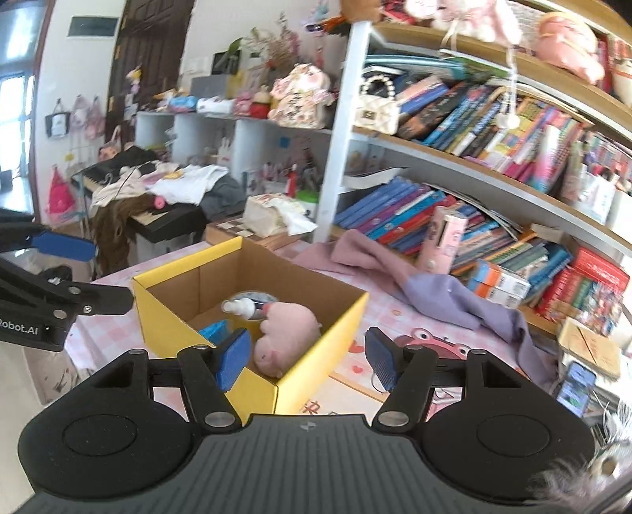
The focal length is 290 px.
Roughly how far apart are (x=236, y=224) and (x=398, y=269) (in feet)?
1.328

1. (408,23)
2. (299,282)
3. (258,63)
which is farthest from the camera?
(258,63)

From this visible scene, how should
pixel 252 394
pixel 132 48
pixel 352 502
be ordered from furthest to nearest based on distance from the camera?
1. pixel 132 48
2. pixel 252 394
3. pixel 352 502

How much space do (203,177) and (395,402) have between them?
0.881 meters

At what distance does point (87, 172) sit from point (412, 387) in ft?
5.091

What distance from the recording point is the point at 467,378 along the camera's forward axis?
0.071m

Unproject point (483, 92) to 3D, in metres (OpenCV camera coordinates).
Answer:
(0.428, -0.411, 0.525)

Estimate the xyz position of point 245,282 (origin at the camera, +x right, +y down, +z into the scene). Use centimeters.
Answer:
(-10.8, 3.4, 52.6)

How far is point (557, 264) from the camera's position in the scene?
1.775ft

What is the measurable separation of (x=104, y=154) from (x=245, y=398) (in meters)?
2.391

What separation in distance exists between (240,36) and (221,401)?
1481 mm

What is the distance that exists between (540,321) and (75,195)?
118.39 inches

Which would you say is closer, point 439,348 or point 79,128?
point 439,348

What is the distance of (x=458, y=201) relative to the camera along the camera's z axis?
656 millimetres

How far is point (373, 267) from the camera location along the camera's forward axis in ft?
2.156

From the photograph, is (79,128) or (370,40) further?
(79,128)

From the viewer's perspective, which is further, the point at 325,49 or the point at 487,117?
the point at 325,49

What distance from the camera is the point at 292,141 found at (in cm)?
109.1

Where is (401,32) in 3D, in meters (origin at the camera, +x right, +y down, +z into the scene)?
(0.234, -0.560, 0.524)

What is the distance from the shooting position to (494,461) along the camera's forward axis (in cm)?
3.8

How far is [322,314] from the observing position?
0.453m

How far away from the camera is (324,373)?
1.238ft

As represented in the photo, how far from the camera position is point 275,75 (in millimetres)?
866
